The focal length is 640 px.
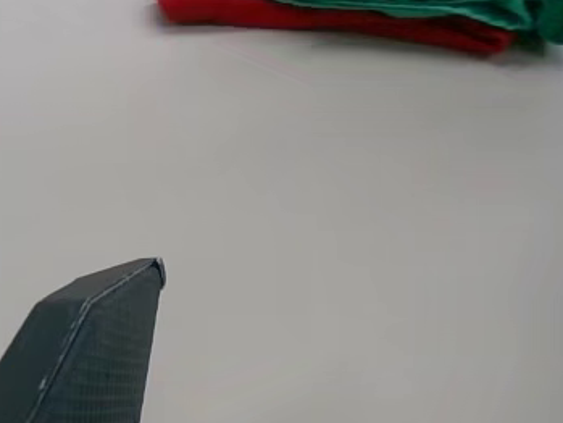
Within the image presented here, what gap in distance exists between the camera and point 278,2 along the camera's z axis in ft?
1.280

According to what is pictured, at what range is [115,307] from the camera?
8.1 cm

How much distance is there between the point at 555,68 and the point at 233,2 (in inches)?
8.13

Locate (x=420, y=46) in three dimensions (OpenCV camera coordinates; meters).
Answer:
(0.088, -0.105, 0.401)

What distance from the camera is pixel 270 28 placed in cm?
39.8

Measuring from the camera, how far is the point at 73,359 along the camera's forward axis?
0.067 meters

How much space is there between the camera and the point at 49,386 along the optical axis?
63mm

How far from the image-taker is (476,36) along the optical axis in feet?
1.273

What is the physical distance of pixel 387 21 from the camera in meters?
0.388

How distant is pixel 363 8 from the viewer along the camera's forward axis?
38.5 centimetres

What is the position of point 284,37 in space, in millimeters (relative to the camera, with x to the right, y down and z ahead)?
(2, -107, 394)

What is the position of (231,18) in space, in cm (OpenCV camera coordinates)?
(-3.0, -11.8, 39.2)

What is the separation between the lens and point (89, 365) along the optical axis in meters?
0.071
